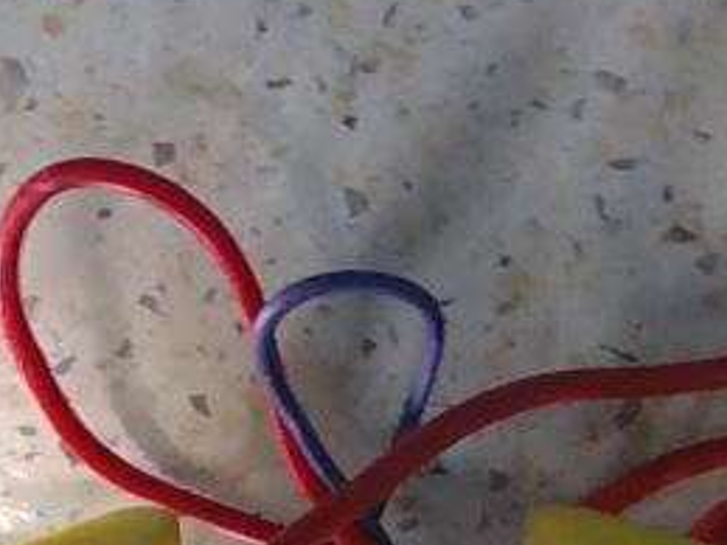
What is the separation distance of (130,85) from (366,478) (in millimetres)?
45

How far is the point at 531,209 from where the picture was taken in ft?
0.36

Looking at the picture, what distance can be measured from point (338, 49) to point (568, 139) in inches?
0.96

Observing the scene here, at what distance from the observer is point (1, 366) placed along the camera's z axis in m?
0.12

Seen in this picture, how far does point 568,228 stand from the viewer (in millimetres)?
111

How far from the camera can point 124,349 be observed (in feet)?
0.38

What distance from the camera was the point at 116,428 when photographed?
0.12m

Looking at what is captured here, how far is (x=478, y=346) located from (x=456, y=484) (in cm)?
1.5

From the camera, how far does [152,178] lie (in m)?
0.11

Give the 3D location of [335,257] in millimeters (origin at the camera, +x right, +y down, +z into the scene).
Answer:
(-3, -2, 112)

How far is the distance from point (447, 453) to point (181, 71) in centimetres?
4.8

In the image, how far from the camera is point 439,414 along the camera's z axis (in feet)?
0.38

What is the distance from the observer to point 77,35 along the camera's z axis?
108 millimetres

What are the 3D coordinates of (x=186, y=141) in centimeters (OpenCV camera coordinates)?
(-1.8, -1.3, 11.0)

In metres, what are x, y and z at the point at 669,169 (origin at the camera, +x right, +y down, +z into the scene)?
(0.030, -0.010, 0.109)

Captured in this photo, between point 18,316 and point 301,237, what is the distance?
0.098ft

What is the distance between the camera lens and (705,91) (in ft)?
0.35
